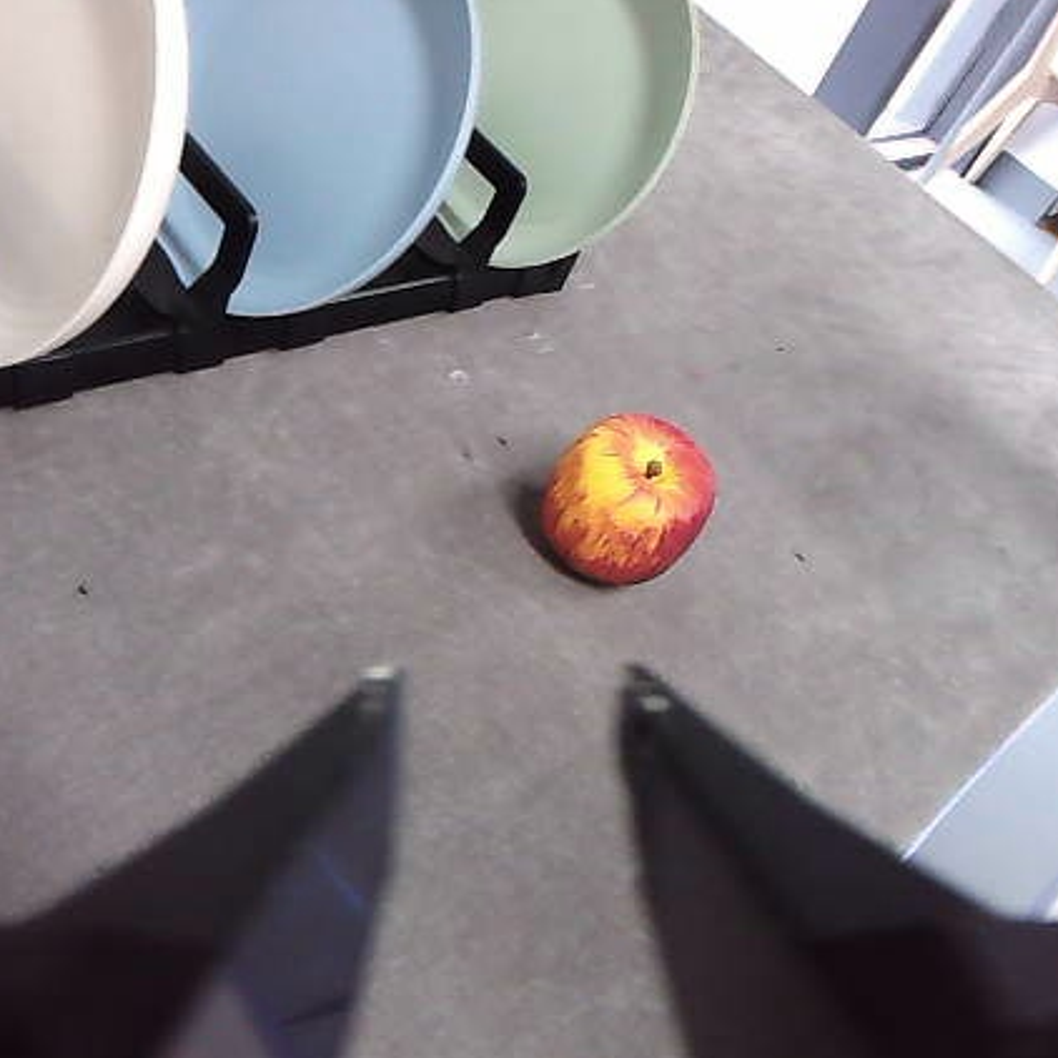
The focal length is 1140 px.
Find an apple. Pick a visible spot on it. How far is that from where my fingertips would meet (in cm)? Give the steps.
Where the fingertips would meet: at (511, 705), depth ~ 13.3 cm
Apple: at (630, 497), depth ~ 47.1 cm
Forward = object depth - fingertip depth = 47.1 - 13.3 = 33.8 cm
Right of the fingertips ~ 4.9 cm
Down from the fingertips ~ -1.8 cm
Straight-line distance = sqrt(forward**2 + right**2 + down**2) = sqrt(33.8**2 + 4.9**2 + (-1.8)**2) = 34.2 cm
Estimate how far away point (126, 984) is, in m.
0.062
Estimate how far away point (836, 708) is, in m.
0.521
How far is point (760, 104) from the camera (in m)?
0.996
